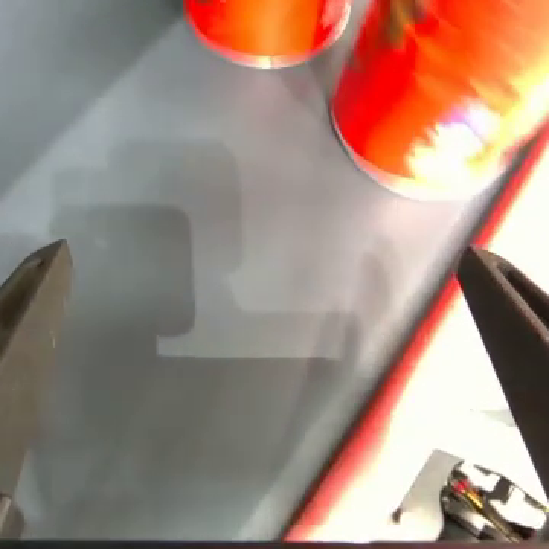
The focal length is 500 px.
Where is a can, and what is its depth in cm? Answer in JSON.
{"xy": [264, 32], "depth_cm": 18.1}
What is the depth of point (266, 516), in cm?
14.8
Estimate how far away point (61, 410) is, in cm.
15.7
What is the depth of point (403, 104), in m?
0.15
